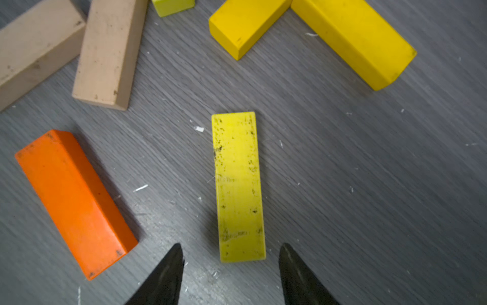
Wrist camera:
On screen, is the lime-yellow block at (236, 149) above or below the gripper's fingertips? Above.
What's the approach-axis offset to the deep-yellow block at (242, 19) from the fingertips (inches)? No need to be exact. 3 in.
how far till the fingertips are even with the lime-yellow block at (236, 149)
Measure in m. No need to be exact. 0.04 m.
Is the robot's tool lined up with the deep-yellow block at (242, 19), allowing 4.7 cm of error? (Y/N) N.
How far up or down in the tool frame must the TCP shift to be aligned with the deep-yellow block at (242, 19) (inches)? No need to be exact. 4 in up.
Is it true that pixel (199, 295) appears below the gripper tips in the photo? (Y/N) Y.
